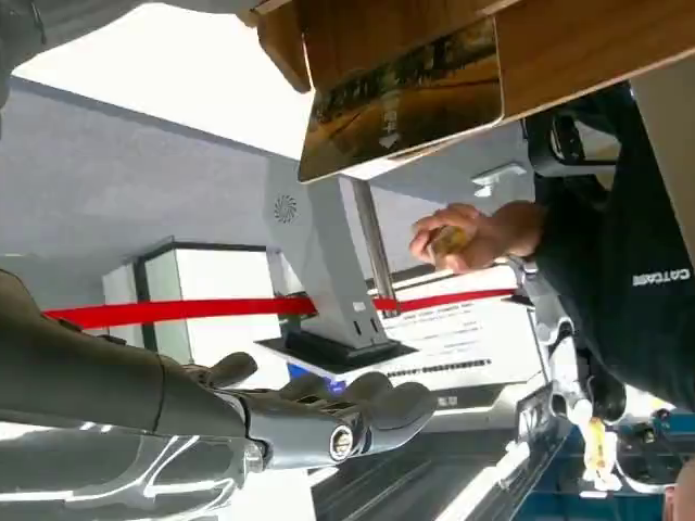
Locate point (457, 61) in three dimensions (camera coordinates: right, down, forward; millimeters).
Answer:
(27, -50, 120)

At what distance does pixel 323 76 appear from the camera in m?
0.144

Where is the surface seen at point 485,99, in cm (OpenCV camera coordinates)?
(3.1, -3.6, 10.9)

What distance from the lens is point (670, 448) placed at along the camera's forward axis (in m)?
1.905

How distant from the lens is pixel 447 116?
0.112 meters

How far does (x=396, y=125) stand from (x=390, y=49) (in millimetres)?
30

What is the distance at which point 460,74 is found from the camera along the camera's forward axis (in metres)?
0.117

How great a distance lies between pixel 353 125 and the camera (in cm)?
12.8

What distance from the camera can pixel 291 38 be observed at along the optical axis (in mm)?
142

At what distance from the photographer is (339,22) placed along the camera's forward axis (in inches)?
5.60

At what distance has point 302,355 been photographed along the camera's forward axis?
1.277 m

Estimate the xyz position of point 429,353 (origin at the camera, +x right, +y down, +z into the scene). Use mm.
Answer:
(1166, 1337, 6862)

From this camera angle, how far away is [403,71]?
0.422 feet
